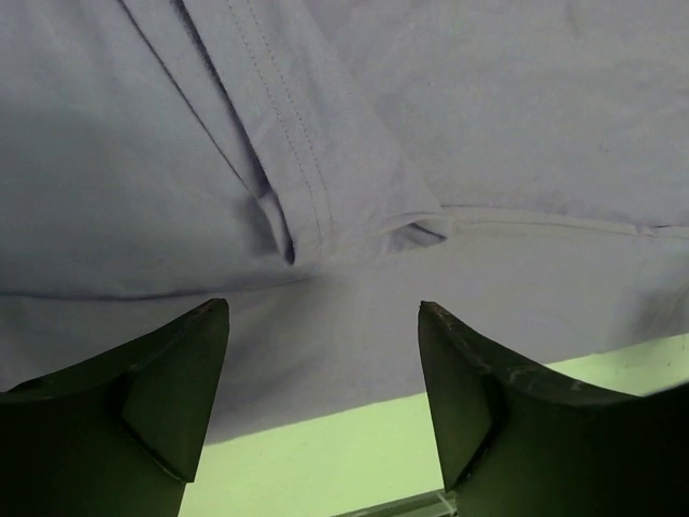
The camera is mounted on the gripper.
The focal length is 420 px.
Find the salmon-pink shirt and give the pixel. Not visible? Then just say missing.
missing

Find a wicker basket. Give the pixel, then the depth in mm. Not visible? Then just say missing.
missing

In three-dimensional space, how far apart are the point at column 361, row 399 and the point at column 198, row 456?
~141 mm

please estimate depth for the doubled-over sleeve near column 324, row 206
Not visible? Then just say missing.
~169 mm

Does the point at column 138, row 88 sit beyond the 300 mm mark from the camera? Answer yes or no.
no

